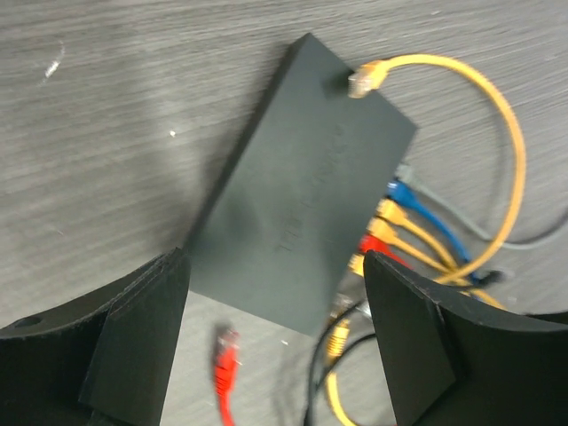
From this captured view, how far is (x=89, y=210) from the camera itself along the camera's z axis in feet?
0.606

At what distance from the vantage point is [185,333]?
8.54 inches

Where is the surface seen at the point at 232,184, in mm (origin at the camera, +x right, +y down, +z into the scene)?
(-28, -17, 189)

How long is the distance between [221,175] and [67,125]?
0.269ft

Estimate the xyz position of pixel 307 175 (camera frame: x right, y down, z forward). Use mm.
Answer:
(13, -23, 206)

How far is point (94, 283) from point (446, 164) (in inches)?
10.51

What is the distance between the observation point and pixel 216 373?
22.1 cm

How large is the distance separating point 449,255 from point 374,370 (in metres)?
0.116

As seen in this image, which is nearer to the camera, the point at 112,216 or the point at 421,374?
the point at 421,374

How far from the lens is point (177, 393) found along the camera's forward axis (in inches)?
8.70

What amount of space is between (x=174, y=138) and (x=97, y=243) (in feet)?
0.234

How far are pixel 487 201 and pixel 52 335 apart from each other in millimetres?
336

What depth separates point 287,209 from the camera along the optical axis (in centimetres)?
20.4

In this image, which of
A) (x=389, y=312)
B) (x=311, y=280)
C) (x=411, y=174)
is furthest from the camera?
(x=411, y=174)

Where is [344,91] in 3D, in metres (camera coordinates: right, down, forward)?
(0.036, -0.074, 0.208)

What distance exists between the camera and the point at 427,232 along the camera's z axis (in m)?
0.286

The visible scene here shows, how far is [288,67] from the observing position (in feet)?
0.635

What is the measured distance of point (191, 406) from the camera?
0.226 metres

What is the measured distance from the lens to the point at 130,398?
89mm

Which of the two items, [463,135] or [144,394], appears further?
[463,135]

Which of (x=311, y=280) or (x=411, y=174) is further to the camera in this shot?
(x=411, y=174)

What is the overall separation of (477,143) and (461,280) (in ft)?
0.387

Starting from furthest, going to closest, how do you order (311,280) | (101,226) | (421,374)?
(311,280), (101,226), (421,374)
